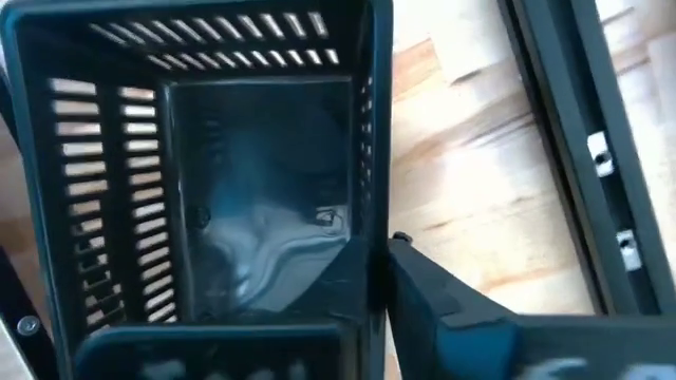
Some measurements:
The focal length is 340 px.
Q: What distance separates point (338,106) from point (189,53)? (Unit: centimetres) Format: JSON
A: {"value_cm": 5.9}
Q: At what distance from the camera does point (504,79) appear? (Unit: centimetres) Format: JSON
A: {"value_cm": 13.4}
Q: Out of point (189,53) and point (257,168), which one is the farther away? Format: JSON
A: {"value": "point (257,168)"}
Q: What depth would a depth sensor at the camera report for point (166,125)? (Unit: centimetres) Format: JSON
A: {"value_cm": 15.0}
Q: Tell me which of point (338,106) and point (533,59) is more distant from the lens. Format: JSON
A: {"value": "point (338,106)"}
